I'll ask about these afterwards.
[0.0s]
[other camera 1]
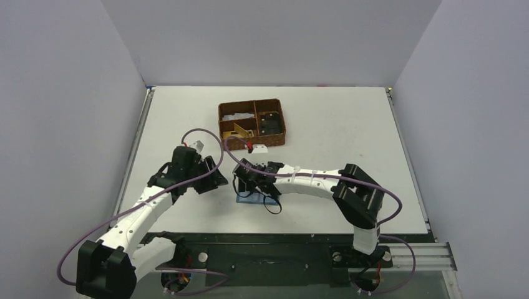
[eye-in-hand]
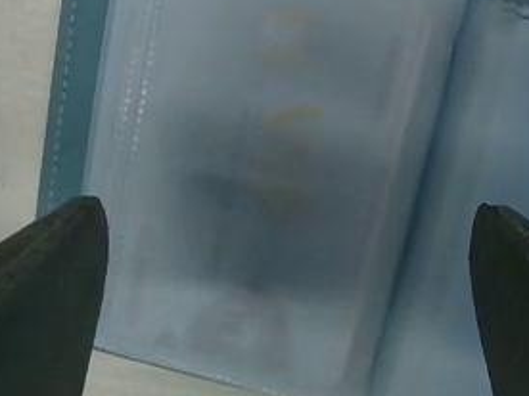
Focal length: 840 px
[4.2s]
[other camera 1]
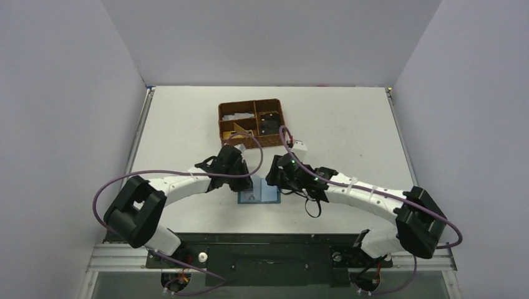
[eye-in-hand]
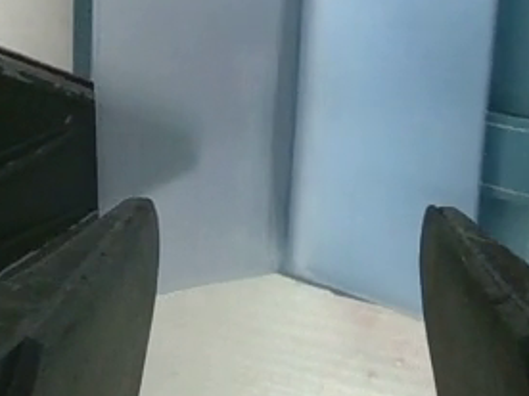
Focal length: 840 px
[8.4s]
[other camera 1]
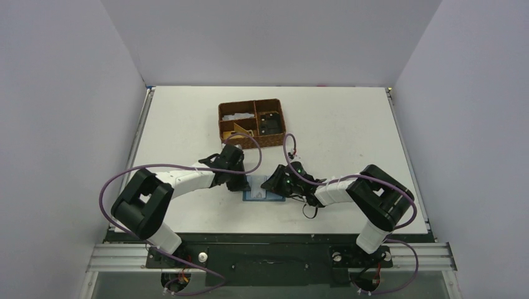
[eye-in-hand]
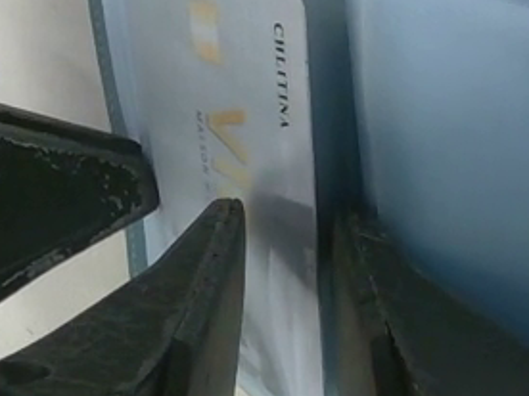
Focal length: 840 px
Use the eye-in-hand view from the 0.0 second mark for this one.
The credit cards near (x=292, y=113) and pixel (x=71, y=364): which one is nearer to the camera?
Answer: Pixel (x=71, y=364) is the nearer one.
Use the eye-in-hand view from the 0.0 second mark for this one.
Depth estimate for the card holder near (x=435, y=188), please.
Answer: Approximately 17.2 centimetres.
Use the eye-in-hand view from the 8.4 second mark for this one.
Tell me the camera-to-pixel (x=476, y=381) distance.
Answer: Close to 7.3 centimetres.
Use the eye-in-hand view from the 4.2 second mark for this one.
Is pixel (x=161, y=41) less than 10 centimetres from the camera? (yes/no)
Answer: no
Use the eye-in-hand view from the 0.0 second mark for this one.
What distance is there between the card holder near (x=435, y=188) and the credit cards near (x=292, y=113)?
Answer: Close to 3.3 centimetres.
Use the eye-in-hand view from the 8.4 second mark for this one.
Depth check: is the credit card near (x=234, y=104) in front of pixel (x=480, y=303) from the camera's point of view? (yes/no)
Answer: no
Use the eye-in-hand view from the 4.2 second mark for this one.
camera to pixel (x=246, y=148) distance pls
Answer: I'd say 23.7 centimetres.
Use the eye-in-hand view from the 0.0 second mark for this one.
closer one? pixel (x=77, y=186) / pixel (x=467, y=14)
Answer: Going with pixel (x=467, y=14).
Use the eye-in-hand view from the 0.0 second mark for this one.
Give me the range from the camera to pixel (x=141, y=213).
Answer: Close to 18.7 centimetres.
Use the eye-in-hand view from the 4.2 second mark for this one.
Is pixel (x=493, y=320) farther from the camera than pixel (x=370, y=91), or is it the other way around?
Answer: The more distant is pixel (x=370, y=91).
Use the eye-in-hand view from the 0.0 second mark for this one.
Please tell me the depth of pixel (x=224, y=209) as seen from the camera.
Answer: Roughly 18.1 centimetres.
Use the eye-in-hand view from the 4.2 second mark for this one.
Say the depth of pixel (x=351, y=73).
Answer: The camera is 22.2 centimetres from pixel (x=351, y=73).
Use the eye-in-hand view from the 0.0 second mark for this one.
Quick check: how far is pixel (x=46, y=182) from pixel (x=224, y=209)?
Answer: ~4.4 centimetres
